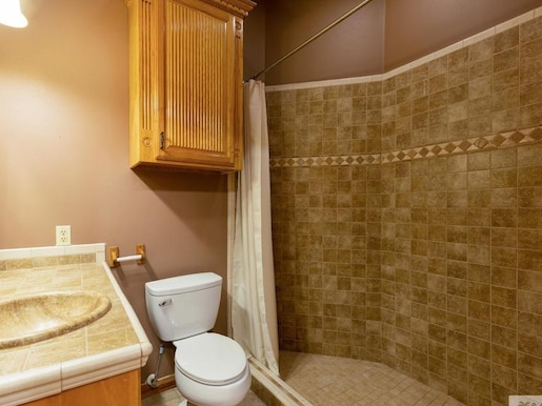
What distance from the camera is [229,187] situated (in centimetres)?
191

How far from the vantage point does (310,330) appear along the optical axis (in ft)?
6.91

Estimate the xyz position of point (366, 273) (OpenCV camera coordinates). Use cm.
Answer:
(71, 54, 208)

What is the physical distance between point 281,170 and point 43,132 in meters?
1.53

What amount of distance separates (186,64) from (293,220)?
130 cm

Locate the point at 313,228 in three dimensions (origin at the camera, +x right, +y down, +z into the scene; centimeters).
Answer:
(32, 20, 212)

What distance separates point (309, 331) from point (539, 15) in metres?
2.28

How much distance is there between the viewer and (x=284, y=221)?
2152 mm

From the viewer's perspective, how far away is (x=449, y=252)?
1.72 metres

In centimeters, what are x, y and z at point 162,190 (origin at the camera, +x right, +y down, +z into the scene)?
(-70, -8, 166)

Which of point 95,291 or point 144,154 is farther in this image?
point 144,154

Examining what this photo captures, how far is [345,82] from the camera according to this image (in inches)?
82.3

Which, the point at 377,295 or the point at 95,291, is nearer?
the point at 95,291

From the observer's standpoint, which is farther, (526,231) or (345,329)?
(345,329)

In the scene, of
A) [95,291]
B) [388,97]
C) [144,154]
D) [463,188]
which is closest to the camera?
[95,291]

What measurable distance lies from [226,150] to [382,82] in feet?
4.30

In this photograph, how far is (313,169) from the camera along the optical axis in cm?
212

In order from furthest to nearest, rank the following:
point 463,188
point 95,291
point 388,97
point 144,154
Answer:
1. point 388,97
2. point 463,188
3. point 144,154
4. point 95,291

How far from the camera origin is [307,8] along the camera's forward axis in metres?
2.16

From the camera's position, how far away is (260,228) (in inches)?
70.3

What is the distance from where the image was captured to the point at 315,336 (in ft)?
6.90

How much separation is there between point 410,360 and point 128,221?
2077 millimetres

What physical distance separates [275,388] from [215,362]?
567 millimetres
